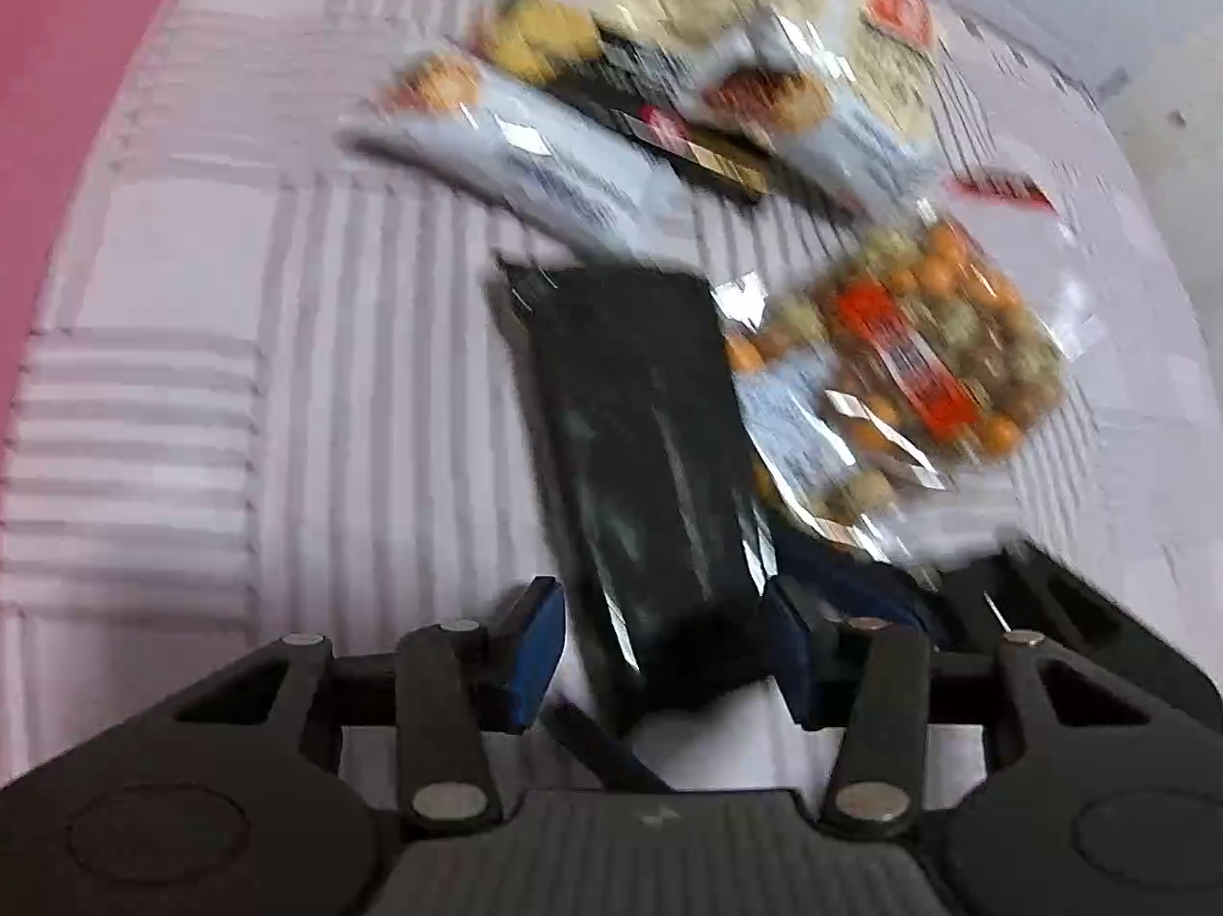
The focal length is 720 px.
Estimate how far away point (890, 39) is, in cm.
27.7
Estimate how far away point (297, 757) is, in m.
0.06
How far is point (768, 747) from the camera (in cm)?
18.0
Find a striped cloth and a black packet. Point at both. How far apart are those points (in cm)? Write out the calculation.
Striped cloth: at (269, 428), depth ≈ 15.8 cm
Black packet: at (644, 445), depth ≈ 16.9 cm
Offset in the image plane ≈ 9.1 cm
Depth offset = 16.9 - 15.8 = 1.1 cm
Straight-line distance = sqrt(offset in the image plane^2 + depth offset^2) = sqrt(9.1^2 + 1.1^2) = 9.2 cm
